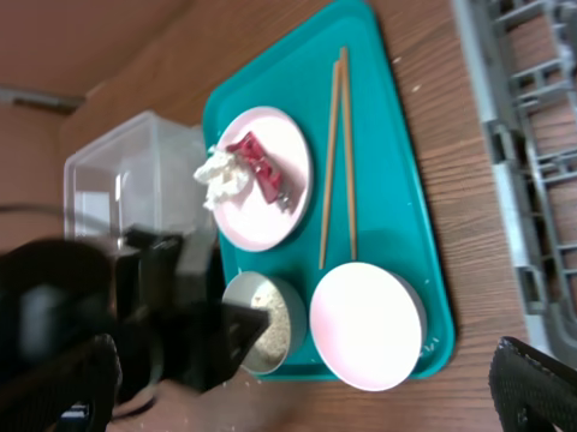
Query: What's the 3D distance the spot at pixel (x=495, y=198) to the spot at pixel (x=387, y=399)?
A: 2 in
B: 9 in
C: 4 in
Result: B
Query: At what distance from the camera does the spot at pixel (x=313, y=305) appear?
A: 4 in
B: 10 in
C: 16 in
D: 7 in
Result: C
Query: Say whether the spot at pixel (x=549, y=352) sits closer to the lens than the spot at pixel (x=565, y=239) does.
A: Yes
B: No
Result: A
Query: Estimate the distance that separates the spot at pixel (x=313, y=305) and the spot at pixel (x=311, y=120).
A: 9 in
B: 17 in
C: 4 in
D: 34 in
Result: A
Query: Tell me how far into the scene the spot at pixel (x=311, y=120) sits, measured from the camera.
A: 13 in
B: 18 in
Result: B
